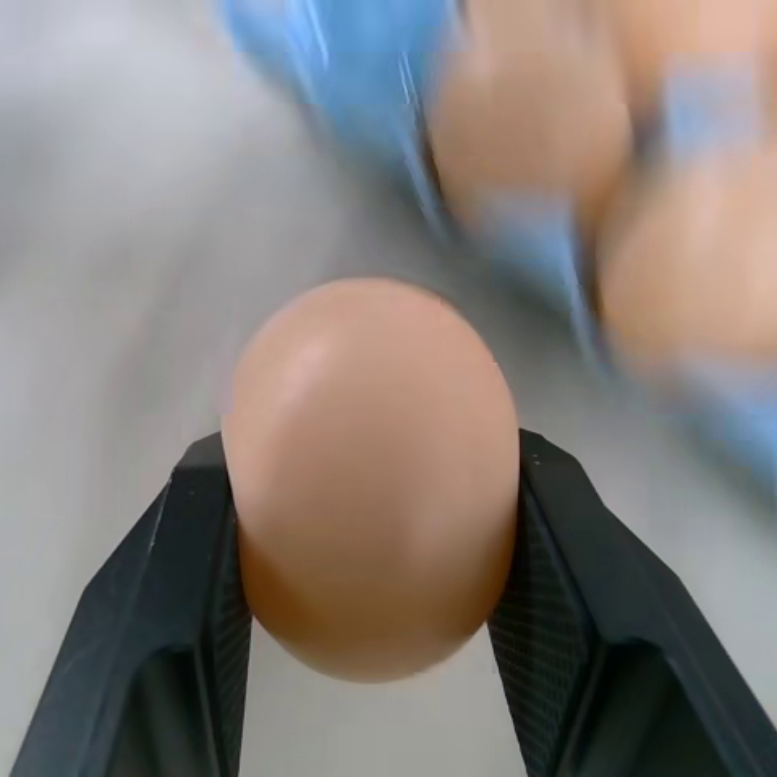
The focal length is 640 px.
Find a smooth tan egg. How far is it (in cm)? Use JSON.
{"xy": [371, 436], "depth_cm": 6.5}
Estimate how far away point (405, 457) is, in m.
0.07
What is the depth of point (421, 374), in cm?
6.8
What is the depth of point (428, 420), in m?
0.07
